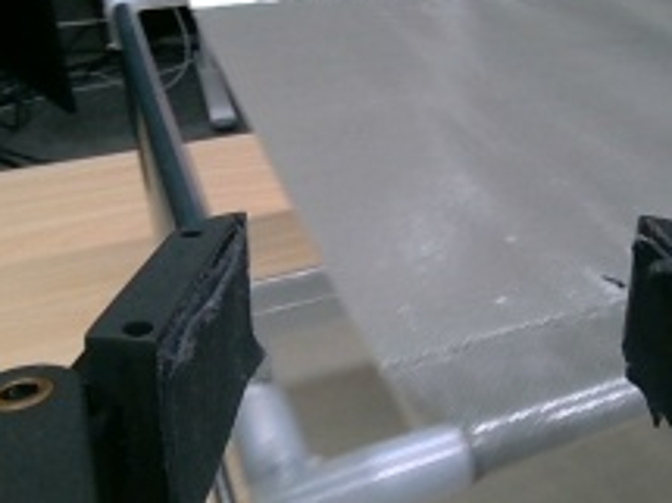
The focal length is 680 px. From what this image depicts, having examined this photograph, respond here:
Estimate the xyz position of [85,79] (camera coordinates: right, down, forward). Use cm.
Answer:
(-77.8, -53.9, 216.1)

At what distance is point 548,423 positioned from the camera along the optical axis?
111 mm

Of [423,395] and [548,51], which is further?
[548,51]

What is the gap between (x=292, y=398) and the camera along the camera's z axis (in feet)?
1.191

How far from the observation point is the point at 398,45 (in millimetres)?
282

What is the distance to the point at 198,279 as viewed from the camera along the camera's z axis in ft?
0.282

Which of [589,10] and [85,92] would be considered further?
[85,92]

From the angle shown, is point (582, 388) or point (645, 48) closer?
point (582, 388)

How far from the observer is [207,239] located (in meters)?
0.095

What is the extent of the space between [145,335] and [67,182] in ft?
1.617

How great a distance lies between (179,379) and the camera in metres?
0.076

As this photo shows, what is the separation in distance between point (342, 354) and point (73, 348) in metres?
0.151

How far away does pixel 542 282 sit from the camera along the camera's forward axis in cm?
17.3

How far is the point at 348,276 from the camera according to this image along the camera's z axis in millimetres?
174

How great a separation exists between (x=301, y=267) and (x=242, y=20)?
0.615 ft

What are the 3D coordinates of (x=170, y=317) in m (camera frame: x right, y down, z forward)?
(-0.018, 0.007, 0.076)

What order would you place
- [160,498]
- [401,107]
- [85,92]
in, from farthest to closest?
[85,92]
[401,107]
[160,498]

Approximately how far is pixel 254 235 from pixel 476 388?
362 millimetres

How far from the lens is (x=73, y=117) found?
6.438 feet

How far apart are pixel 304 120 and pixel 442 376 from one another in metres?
0.130

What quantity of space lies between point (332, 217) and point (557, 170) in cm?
7.6

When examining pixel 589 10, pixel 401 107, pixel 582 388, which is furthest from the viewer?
pixel 589 10

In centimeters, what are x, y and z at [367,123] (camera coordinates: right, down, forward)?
(1.1, -4.4, 23.4)
